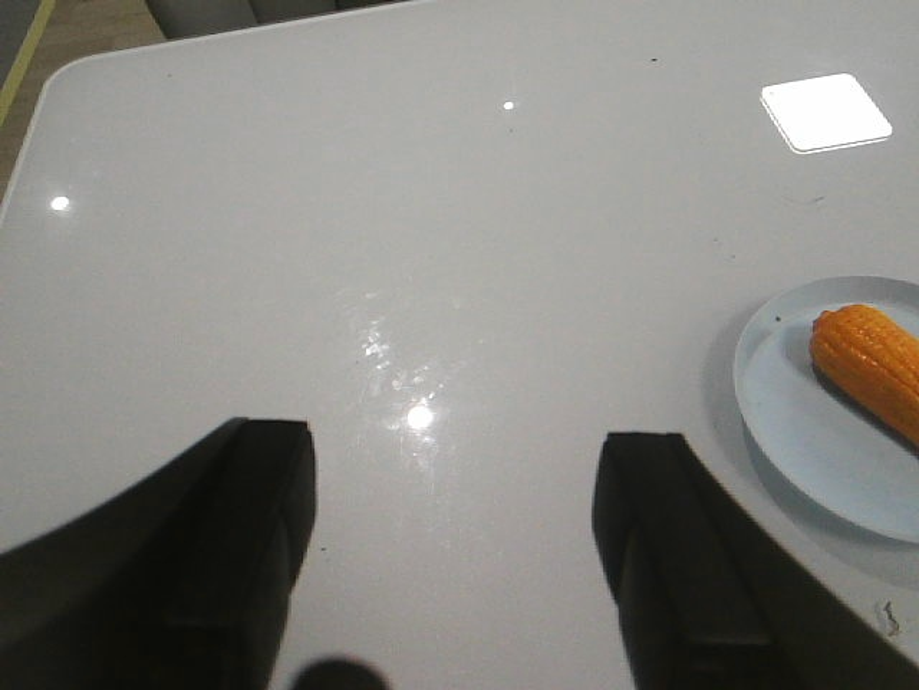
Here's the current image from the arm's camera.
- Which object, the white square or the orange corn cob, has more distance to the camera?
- the white square
